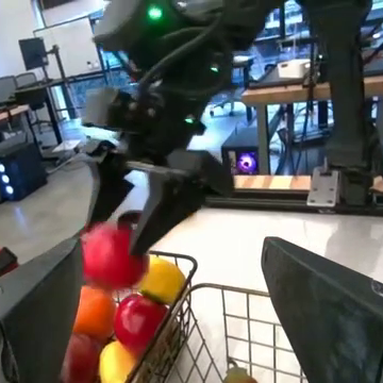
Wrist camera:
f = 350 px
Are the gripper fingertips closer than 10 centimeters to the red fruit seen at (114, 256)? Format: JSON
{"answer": false}
